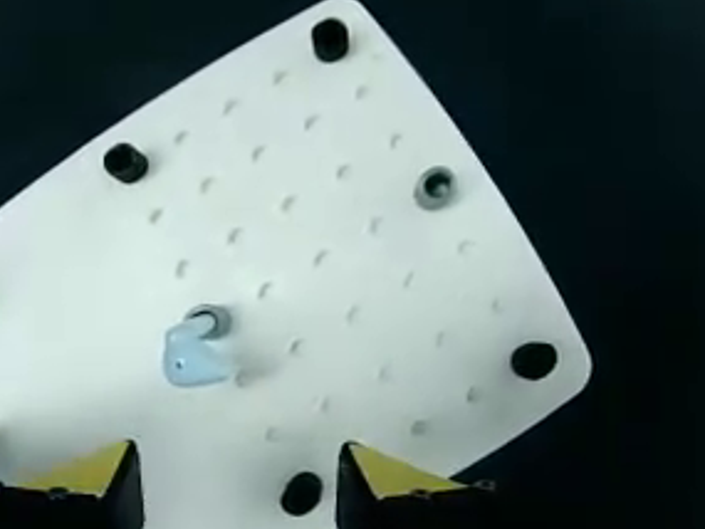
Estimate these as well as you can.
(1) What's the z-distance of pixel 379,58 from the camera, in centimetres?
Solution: It's 16.9 cm away.
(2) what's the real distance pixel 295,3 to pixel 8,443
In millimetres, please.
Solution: approx 200 mm
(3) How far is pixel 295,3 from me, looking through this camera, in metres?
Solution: 0.180 m.
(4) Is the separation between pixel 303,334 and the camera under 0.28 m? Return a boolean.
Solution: True
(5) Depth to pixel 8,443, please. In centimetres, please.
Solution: Around 15.3 cm.
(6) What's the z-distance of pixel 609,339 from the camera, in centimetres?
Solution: I'd say 16.5 cm.
